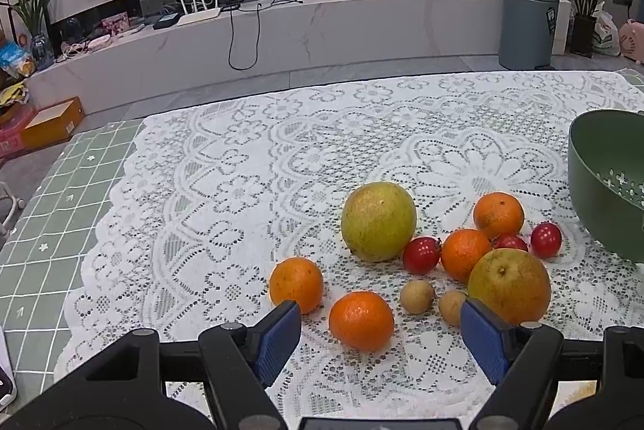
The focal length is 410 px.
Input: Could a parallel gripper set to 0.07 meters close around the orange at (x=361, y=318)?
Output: Yes
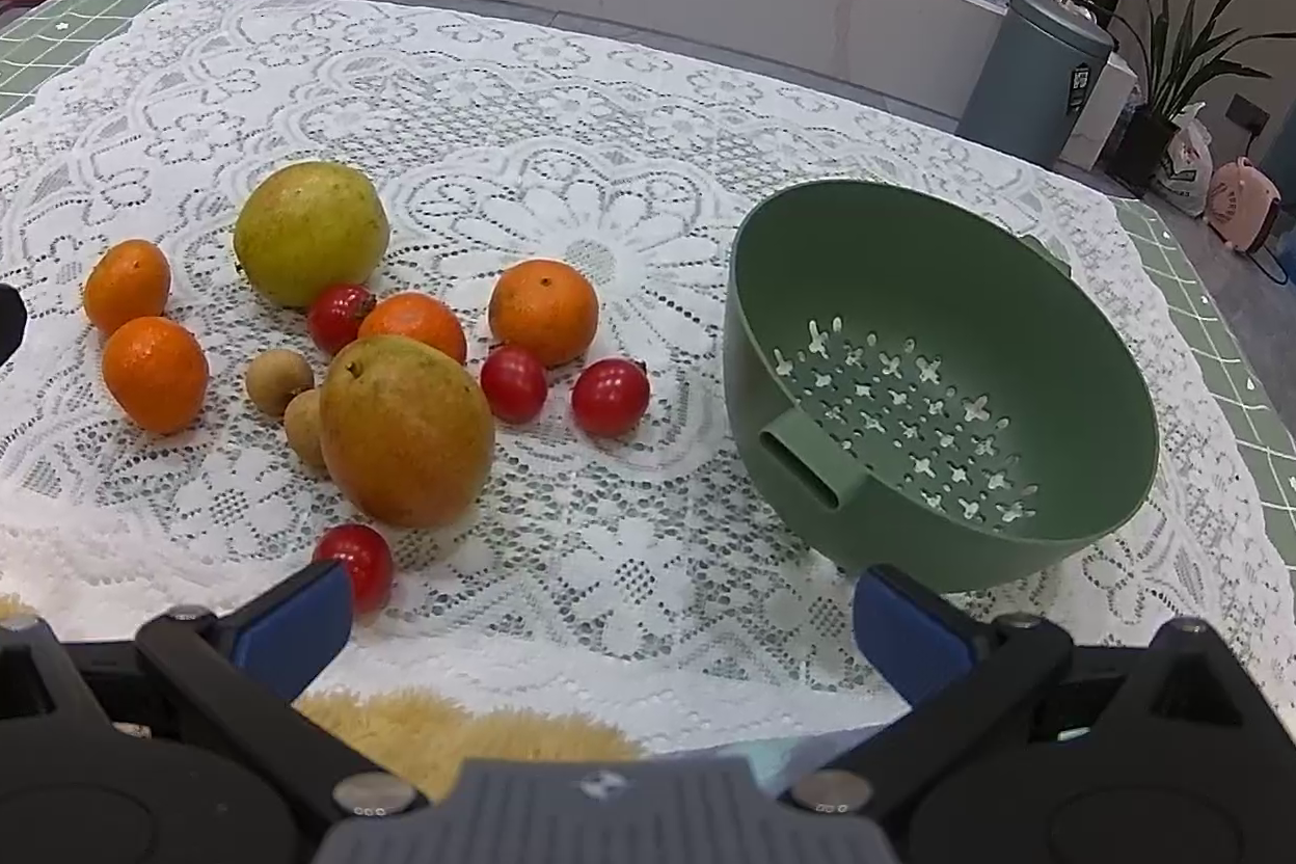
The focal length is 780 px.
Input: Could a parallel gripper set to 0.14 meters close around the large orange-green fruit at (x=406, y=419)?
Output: Yes
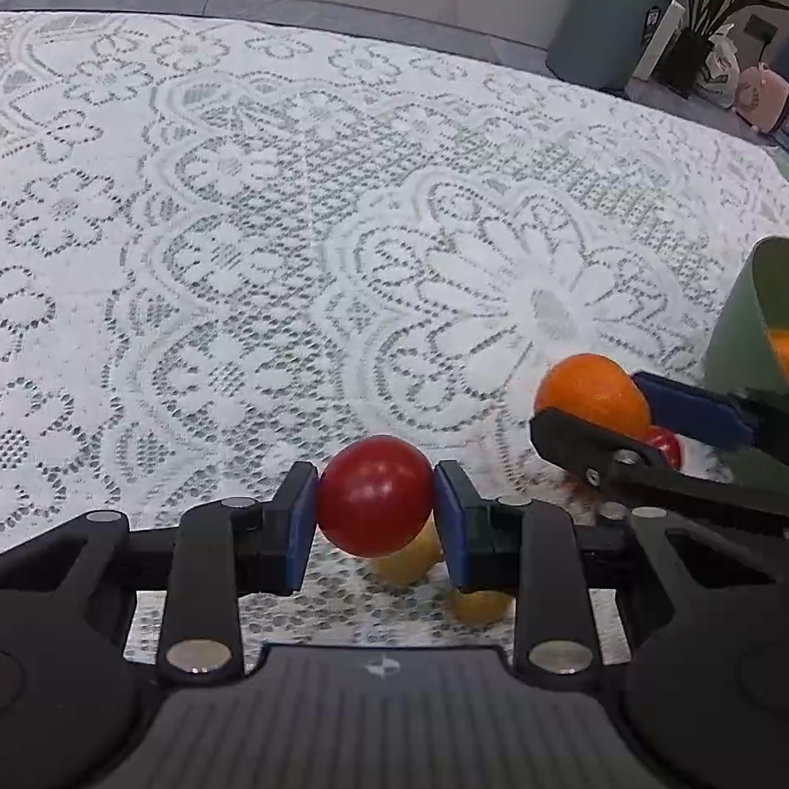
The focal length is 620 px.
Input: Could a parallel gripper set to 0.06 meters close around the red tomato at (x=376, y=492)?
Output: Yes
